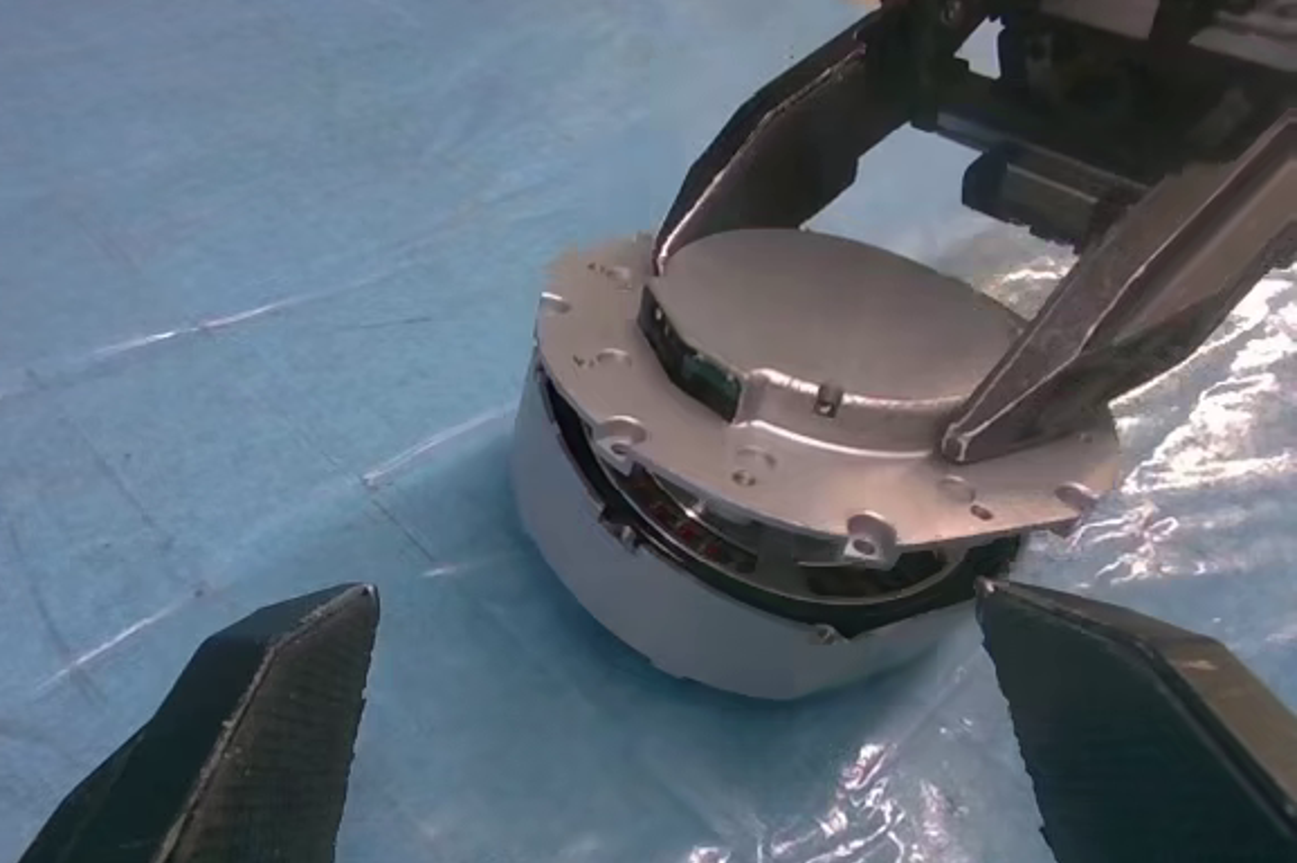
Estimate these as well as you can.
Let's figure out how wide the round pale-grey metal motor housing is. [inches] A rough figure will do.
3in
